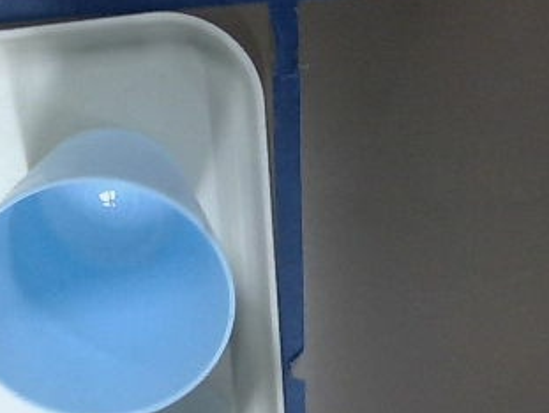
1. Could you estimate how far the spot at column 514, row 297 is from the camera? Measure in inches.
14.4 in
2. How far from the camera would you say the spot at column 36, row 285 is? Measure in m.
0.274 m
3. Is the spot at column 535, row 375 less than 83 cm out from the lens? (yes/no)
Yes
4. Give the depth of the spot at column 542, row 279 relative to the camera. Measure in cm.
36.3 cm
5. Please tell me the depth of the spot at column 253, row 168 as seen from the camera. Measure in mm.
317 mm
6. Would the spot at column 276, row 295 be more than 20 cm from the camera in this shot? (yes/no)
Yes
